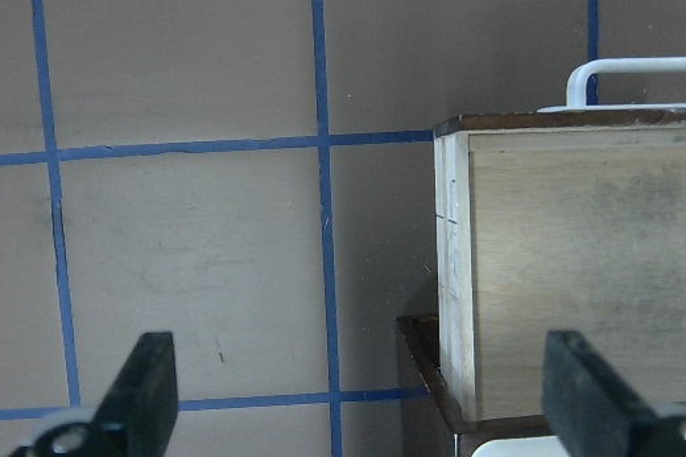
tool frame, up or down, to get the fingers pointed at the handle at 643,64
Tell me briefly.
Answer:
You'd move up.
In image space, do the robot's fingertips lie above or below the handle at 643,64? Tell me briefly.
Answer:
In the picture, the robot's fingertips are below the handle at 643,64.
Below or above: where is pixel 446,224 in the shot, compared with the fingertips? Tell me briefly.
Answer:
Pixel 446,224 appears above the fingertips in the shot.
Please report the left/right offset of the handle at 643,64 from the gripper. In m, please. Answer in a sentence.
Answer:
Measured sideways from the fingers, the position of the handle at 643,64 is 0.19 m to the right.
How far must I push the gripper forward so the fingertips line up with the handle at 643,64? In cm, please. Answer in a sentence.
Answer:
The fingertips would draw even with the handle at 643,64 after a forward move of 26 cm.
